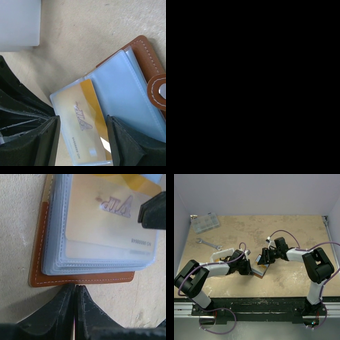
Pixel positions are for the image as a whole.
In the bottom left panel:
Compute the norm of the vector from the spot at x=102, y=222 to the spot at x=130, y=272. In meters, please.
Approx. 0.081 meters
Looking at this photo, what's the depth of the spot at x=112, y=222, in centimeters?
Approx. 12.5 centimeters
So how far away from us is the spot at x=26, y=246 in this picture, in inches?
Approx. 4.7 inches
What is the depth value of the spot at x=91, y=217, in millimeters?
Approx. 115 millimeters
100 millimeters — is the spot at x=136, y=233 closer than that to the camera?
No
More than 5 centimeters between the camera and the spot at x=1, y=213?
Yes
